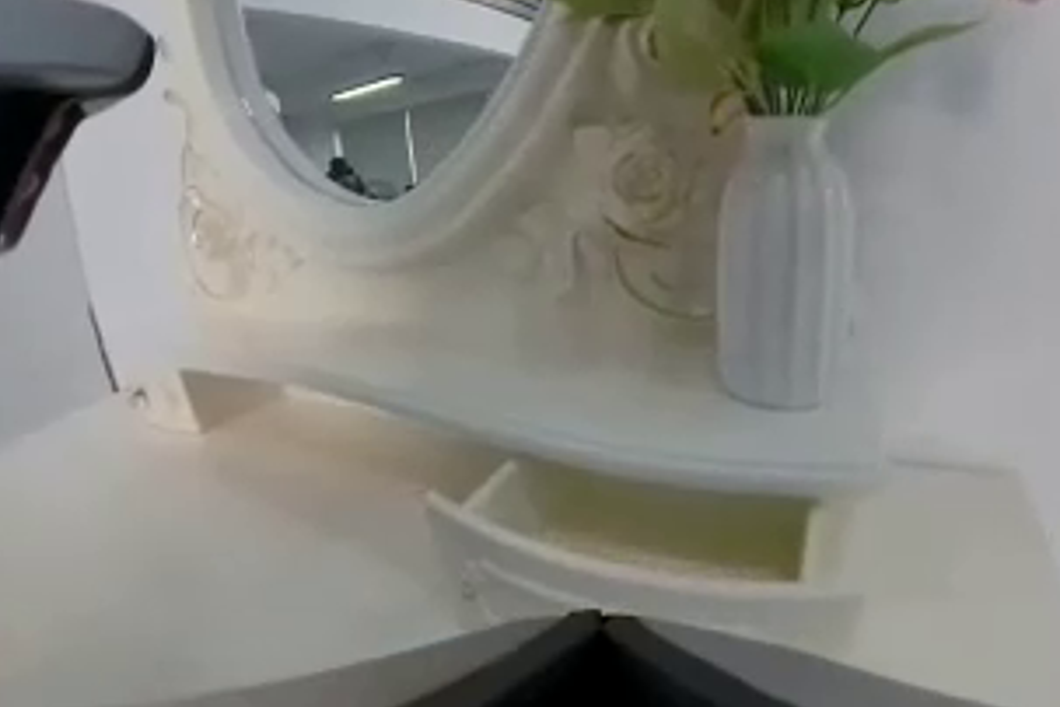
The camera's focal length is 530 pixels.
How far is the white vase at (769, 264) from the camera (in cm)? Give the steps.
Real size ≈ 6.0 cm
Edges: (715, 264), (855, 264)
Size in the image = 855 − 715 = 140 px
Depth = focal length × real size ÷ size in the image = 530 × 6.0 ÷ 140 = 22.7 cm
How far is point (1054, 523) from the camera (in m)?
0.288
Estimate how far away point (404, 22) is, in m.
3.676
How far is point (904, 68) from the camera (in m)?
0.229
